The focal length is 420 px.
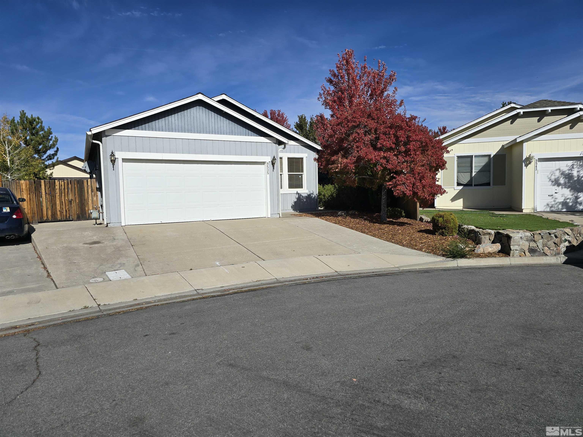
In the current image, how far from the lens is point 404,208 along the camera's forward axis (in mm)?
16594

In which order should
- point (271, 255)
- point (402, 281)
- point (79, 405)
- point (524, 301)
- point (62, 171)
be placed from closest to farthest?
point (79, 405) → point (524, 301) → point (402, 281) → point (271, 255) → point (62, 171)

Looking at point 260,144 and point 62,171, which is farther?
point 62,171

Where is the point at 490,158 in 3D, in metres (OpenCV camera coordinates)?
(8.97, -2.72, 18.75)

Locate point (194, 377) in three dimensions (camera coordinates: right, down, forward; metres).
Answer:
(-0.96, 1.59, 4.14)

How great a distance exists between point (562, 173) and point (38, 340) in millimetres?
18421

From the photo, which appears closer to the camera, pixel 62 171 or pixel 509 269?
pixel 509 269

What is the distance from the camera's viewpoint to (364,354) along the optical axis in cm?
464

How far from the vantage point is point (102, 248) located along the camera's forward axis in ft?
35.3

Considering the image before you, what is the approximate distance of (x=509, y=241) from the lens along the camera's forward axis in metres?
10.5

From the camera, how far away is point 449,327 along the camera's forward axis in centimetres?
547

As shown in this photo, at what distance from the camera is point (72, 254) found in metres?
10.1

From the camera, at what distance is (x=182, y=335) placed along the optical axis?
5340 millimetres

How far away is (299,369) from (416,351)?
1.39m

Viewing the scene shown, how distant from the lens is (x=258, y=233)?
13000 mm

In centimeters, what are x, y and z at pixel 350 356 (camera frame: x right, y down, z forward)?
(65, 153, 459)

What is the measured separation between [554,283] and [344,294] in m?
4.06

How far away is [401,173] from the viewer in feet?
46.1

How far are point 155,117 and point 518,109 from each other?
50.3 feet

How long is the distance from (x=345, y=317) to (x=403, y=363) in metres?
1.61

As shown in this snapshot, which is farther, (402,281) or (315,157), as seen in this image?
(315,157)

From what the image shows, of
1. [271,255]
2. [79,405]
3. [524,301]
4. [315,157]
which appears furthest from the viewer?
[315,157]

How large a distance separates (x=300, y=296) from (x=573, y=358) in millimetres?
3954
